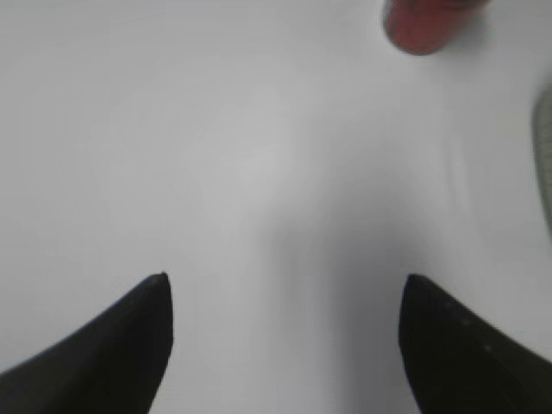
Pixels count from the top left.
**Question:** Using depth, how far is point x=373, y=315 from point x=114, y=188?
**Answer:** About 8.8 inches

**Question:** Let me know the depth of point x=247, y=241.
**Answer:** About 12.9 inches

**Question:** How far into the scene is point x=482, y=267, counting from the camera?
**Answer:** About 12.3 inches

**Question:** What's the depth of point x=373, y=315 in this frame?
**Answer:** About 12.6 inches

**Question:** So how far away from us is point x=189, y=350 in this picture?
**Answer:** About 13.1 inches

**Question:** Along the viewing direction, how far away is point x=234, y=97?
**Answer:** About 12.7 inches

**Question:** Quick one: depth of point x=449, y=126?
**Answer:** About 12.3 inches

